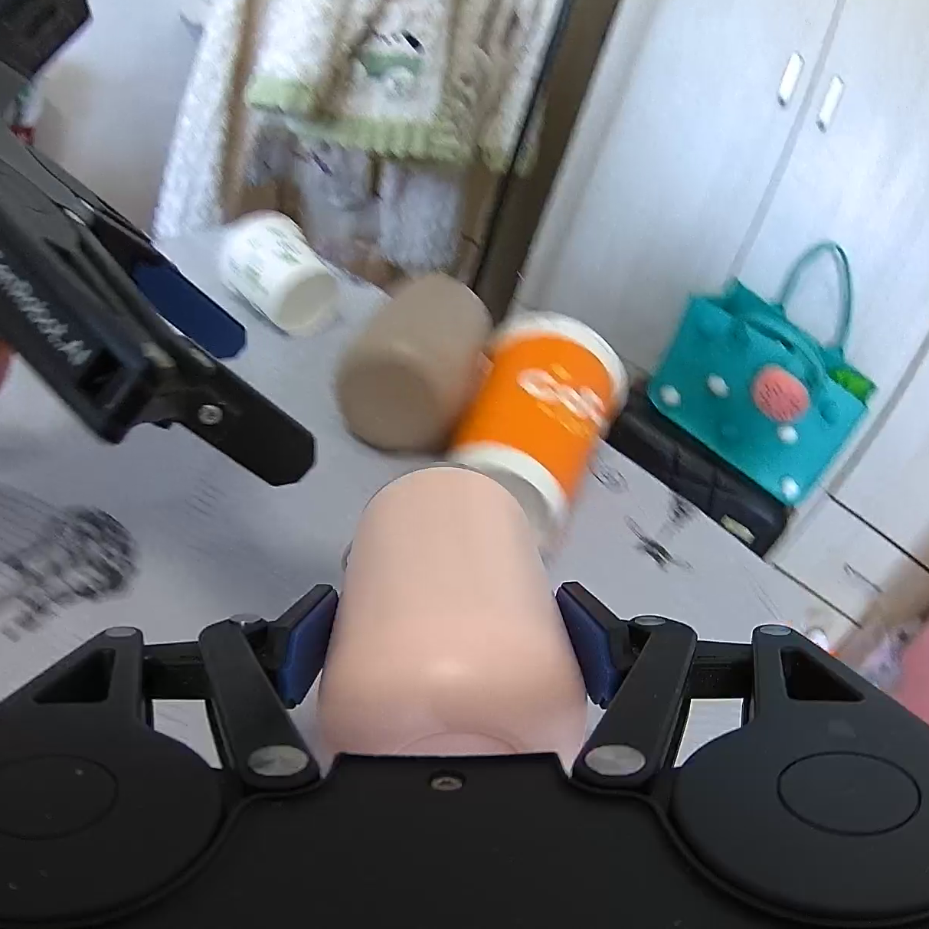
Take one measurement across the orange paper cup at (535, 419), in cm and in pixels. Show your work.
Physical span ≈ 6.7 cm
Edges: (479, 392), (593, 448)
Span in the image = sqrt((593 - 479)^2 + (448 - 392)^2) = 127 px
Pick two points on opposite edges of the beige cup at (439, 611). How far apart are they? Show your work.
Physical span ≈ 4.8 cm
Edges: (338, 606), (560, 619)
Span in the image = sqrt((560 - 338)^2 + (619 - 606)^2) = 222 px
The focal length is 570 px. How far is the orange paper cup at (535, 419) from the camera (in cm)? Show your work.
Distance = focal length * physical span / span in the image = 570 * 6.7 / 127 = 30.1 cm
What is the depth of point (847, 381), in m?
0.69
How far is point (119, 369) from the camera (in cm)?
9.6
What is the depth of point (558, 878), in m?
0.04
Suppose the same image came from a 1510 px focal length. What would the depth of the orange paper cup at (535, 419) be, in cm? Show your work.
Distance = focal length * physical span / span in the image = 1510 * 6.7 / 127 = 79.7 cm
